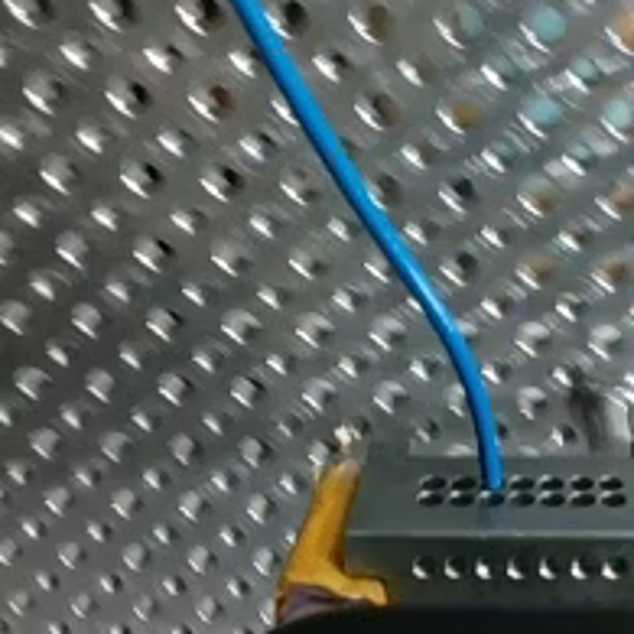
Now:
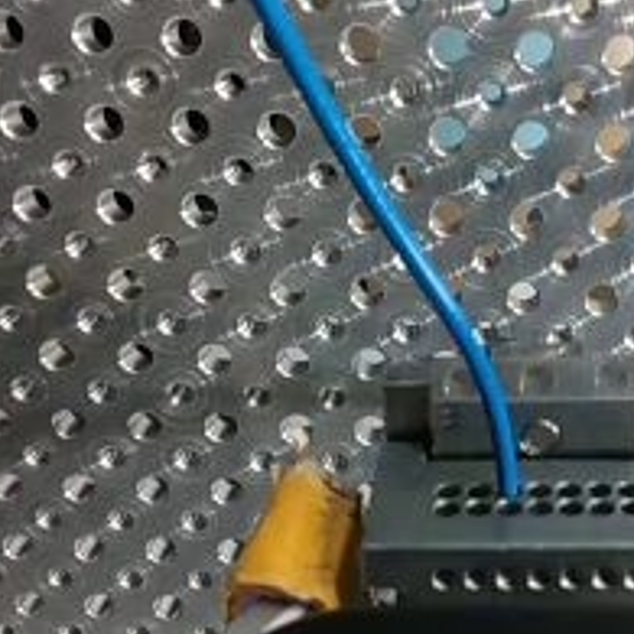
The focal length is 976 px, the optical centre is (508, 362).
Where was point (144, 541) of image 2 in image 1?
[188, 552]
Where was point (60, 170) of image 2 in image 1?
[107, 222]
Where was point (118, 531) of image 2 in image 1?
[165, 543]
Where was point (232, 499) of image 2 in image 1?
[268, 514]
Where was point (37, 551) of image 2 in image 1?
[91, 559]
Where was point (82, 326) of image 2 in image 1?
[129, 361]
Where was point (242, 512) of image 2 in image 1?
[278, 525]
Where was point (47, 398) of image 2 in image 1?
[98, 424]
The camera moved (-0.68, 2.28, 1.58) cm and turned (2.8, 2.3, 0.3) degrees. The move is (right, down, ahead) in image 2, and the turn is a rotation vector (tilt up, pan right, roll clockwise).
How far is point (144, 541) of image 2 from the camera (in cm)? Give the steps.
In image 1: (188, 552)
Lens distortion: small
With the camera's turn undone = (188, 552) rotated by (-2.8, -2.3, -0.3) degrees = (141, 607)
Shift in y = 607 - 541 = 66 px
Pixels from centre = 607 - 362 = 245 px
Depth = (focal length · move down - pixels from centre · move ahead) / shift = (976 · 2.28 - 245 · 1.58) / 66 = (2225.28 - 387.1) / 66 = 1838.18 / 66 = 27.9 cm
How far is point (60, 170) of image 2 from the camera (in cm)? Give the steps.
In image 1: (107, 222)
Lens distortion: small
With the camera's turn undone = (107, 222) rotated by (-2.8, -2.3, -0.3) degrees = (62, 271)
Shift in y = 271 - 170 = 101 px
Pixels from centre = 271 - 362 = -91 px
Depth = (focal length · move down - pixels from centre · move ahead) / shift = (976 · 2.28 - (-91) · 1.58) / 101 = (2225.28 - (-143.78)) / 101 = 2369.06 / 101 = 23.5 cm
